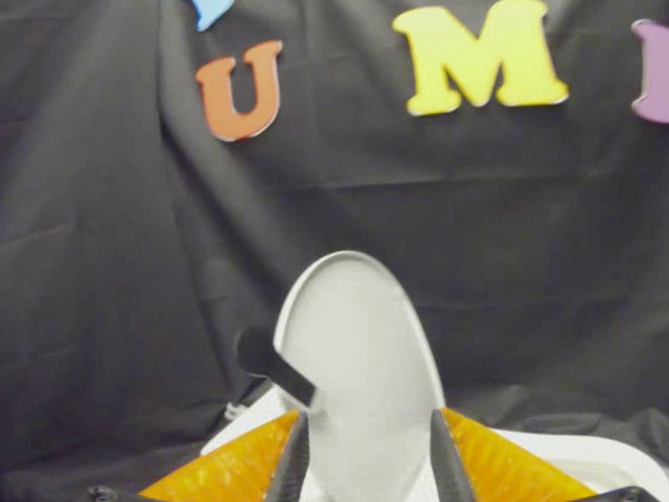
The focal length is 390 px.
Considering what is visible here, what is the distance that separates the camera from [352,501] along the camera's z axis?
14.87 inches

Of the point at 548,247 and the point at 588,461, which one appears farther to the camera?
the point at 548,247

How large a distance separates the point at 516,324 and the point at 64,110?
1.545m

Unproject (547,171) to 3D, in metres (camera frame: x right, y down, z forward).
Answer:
(0.517, -0.229, 0.841)

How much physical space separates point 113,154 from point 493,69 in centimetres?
111.1

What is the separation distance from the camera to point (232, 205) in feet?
3.960

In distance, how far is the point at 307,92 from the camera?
101.3cm

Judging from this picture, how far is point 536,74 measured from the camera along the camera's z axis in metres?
0.746

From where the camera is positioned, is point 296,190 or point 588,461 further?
point 296,190

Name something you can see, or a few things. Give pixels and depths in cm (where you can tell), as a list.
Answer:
- toilet lid (361, 361)
- black cloth wall (52, 216): 93.4 cm
- toilet bowl (611, 465): 41.9 cm

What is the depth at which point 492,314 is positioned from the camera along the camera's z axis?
1031 mm

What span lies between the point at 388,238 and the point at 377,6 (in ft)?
2.441

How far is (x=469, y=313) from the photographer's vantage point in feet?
3.460

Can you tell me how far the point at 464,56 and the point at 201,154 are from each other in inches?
33.16

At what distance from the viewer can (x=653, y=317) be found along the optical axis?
833mm

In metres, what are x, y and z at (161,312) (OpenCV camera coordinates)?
(-0.577, 0.227, 1.191)

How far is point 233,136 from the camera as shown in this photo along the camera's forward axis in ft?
3.758

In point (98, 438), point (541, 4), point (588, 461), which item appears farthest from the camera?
point (98, 438)
